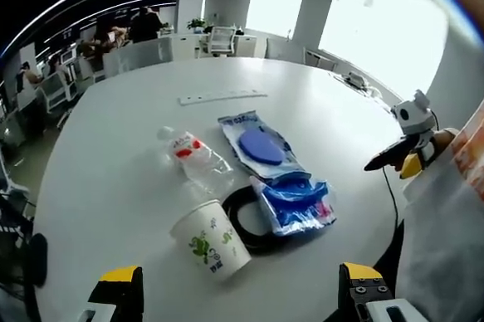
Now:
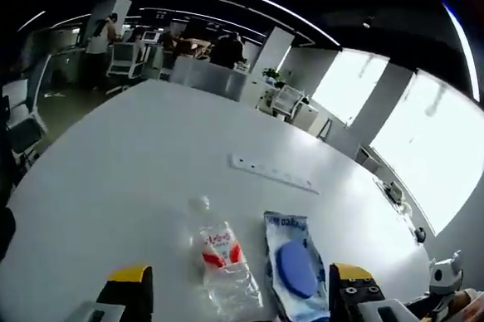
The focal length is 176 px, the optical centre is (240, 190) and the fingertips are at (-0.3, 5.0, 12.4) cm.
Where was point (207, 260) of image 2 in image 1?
[180, 155]
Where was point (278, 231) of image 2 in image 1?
[234, 128]
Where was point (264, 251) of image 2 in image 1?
[227, 143]
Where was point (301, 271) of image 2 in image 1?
[264, 147]
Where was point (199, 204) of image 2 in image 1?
[164, 133]
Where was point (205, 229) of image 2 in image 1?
[171, 140]
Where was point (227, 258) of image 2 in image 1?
[192, 147]
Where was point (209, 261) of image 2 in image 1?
[181, 156]
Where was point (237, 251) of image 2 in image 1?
[197, 142]
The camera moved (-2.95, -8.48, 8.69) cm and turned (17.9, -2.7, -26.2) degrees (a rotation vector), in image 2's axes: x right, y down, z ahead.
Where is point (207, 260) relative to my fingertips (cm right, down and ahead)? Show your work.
Same point in image 1: (180, 155)
Lens distortion: too large to triangulate
Estimated depth ≈ 18.2 cm
Right of the camera ≈ -3.7 cm
Down from the camera ≈ 7.7 cm
Offset = (right, down, depth) - fingertips = (-3.7, 7.7, 18.2) - (-0.3, 5.0, 12.4) = (-3.4, 2.7, 5.8) cm
Would the fingertips close on that exact spot? no
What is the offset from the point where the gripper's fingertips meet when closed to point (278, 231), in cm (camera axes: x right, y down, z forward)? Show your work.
Same point in image 1: (234, 128)
Lens distortion: too large to triangulate
Estimated depth ≈ 30.9 cm
Right of the camera ≈ 6.8 cm
Down from the camera ≈ 7.5 cm
Offset = (right, down, depth) - fingertips = (6.8, 7.5, 30.9) - (-0.3, 5.0, 12.4) = (7.1, 2.5, 18.5) cm
Would the fingertips close on that exact spot? no
